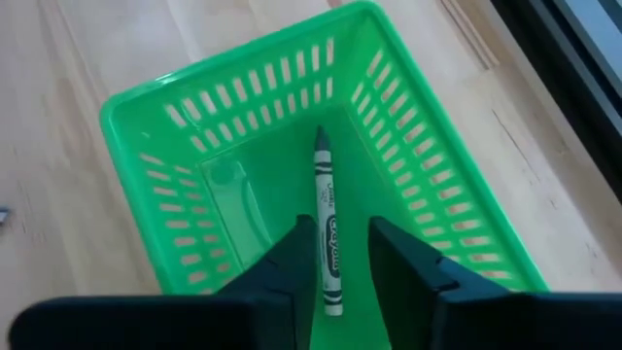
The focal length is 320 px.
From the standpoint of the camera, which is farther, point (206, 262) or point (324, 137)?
point (324, 137)

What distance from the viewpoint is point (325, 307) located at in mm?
150

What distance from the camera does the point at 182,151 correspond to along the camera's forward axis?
0.143m

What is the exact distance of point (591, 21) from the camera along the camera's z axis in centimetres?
17.7

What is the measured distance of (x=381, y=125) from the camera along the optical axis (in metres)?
0.152

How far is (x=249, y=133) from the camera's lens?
0.522ft

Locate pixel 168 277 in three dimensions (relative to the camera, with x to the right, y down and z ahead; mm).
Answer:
(-47, 33, 100)

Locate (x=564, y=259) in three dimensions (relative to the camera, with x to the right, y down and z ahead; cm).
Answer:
(13.1, 4.5, 16.5)

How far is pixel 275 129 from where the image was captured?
0.166 meters

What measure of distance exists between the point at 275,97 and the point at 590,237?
0.182 meters

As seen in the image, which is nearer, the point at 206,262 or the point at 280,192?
the point at 206,262

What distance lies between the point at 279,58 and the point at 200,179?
0.236ft

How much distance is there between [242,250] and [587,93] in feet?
0.667

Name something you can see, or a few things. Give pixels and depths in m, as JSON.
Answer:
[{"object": "green basket", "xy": [442, 210], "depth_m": 0.135}, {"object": "grey crayon", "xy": [328, 233], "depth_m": 0.151}]

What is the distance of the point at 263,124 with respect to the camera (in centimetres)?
15.8

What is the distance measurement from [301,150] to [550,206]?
13.9 cm

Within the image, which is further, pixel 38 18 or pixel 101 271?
pixel 38 18

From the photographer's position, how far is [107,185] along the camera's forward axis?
0.160 meters
